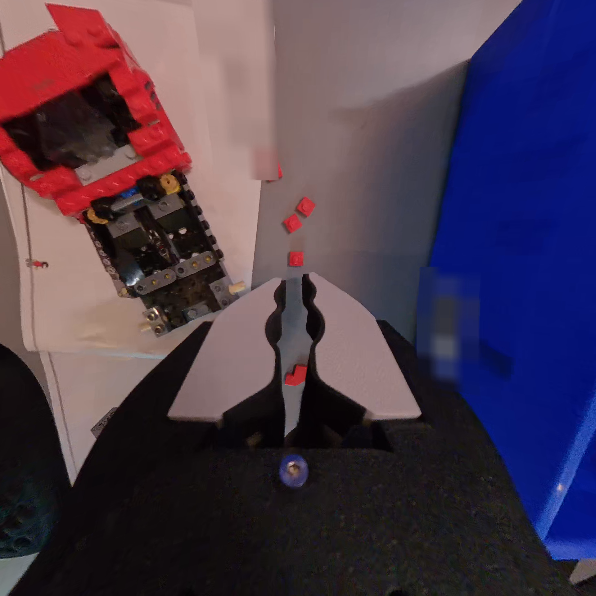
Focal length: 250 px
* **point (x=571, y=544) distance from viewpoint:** 155mm
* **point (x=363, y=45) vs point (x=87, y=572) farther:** point (x=363, y=45)
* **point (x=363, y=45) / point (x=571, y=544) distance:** 310mm
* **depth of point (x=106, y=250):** 129mm
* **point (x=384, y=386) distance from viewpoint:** 70mm
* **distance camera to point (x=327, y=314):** 97mm
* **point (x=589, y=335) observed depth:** 65mm
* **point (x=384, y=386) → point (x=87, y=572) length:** 67mm
